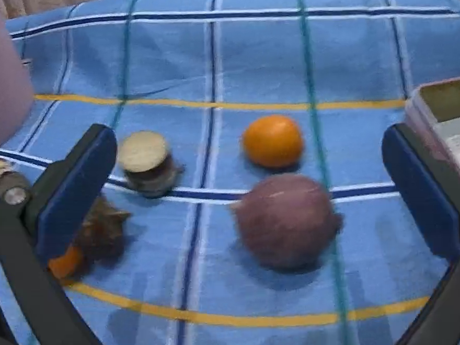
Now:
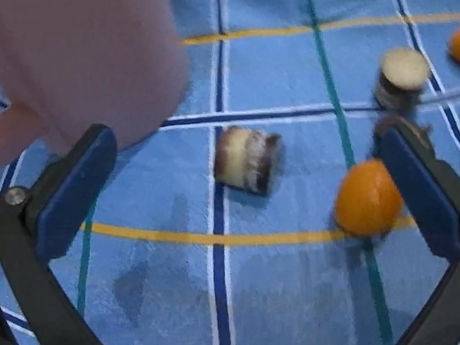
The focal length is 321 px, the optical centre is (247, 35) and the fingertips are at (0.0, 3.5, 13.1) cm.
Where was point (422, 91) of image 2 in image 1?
[153, 179]
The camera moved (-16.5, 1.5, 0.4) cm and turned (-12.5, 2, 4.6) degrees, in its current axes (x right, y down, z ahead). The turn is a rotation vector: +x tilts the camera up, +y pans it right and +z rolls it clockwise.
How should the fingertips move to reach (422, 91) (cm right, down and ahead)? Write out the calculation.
Same point in image 1: (153, 179)
Lens distortion: too large to triangulate
Estimated depth ≈ 17.8 cm
Right of the camera ≈ 11.0 cm
Down from the camera ≈ 3.5 cm
Offset = (right, down, depth) − fingertips = (11.0, 3.5, 17.8) − (0.0, 3.5, 13.1) = (11.0, 0.0, 4.7) cm
Between the fingers? no
